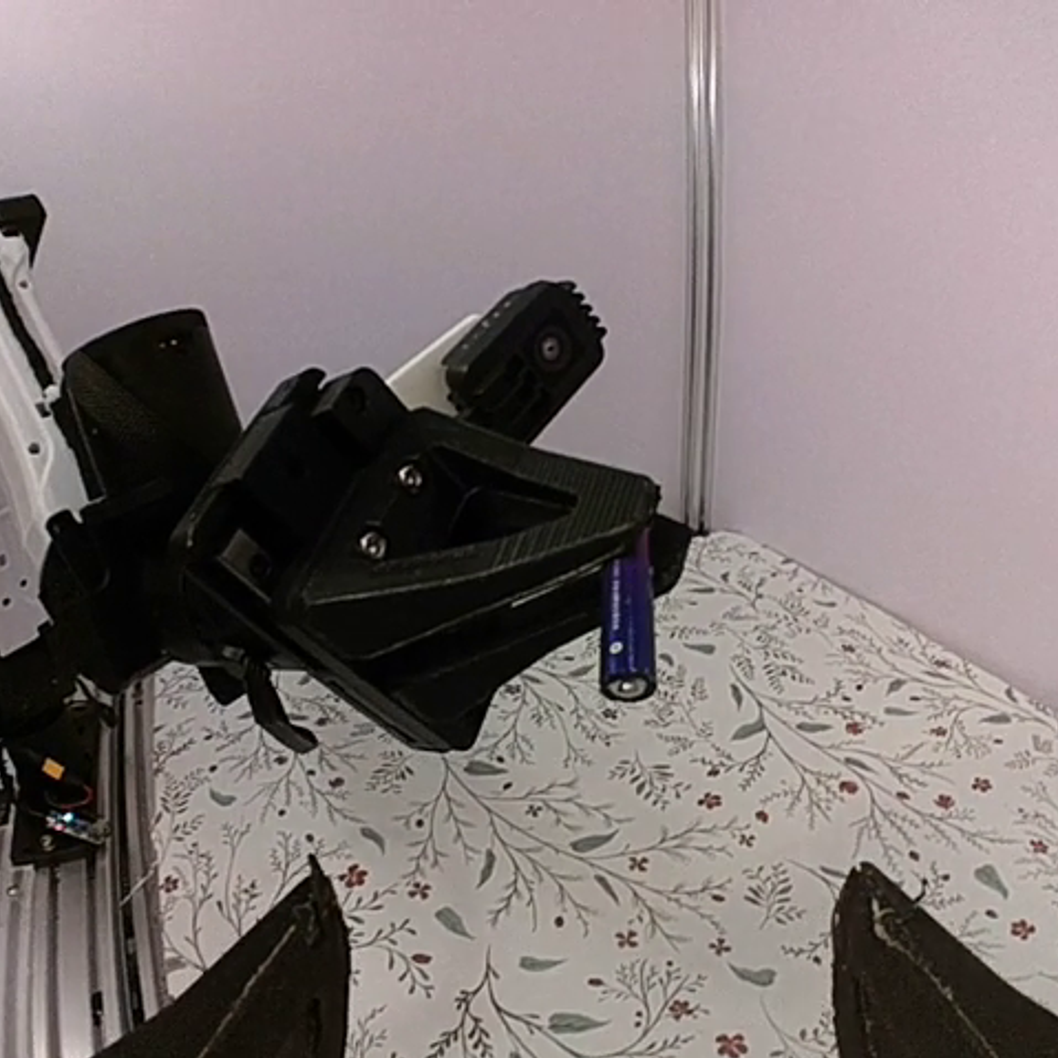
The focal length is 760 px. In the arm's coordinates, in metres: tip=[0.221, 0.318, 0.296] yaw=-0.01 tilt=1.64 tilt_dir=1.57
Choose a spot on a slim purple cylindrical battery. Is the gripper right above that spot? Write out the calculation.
Slim purple cylindrical battery: at (626, 650)
Going straight down, the gripper lands: below the image
Offset right in the image ≈ 0.008 m
Offset up in the image ≈ 0.047 m
Image right, in the arm's axes = (cos(yaw), sin(yaw)) = (cos(-0.01), sin(-0.01)) = (1.000, -0.010)
Image up, in the arm's axes = (-sin(yaw), cos(yaw)) = (0.010, 1.000)
Move = offset right × image right + offset up × image up = 0.008 × (1.000, -0.010) + 0.047 × (0.010, 1.000) = (0.008, 0.047) m
Goal = tip + move = (0.221, 0.318) + (0.008, 0.047) = (0.229, 0.365) m
Length of the move = √(0.008² + 0.047²) = 0.048 m
Lined up (within 0.02 m)? 0.048 ≥ 0.02, so no
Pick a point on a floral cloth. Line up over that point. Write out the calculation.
Floral cloth: at (606, 882)
Going straight down, the gripper lands: below the image
Offset right in the image ≈ 0.007 m
Offset up in the image ≈ 0.257 m
Image right, in the arm's axes = (cos(yaw), sin(yaw)) = (cos(-0.01), sin(-0.01)) = (1.000, -0.010)
Image up, in the arm's axes = (-sin(yaw), cos(yaw)) = (0.010, 1.000)
Move = offset right × image right + offset up × image up = 0.007 × (1.000, -0.010) + 0.257 × (0.010, 1.000) = (0.010, 0.257) m
Goal = tip + move = (0.221, 0.318) + (0.010, 0.257) = (0.231, 0.575) m
Length of the move = √(0.010² + 0.257²) = 0.257 m
Lined up already (within 0.02 m)? 0.257 ≥ 0.02, so no
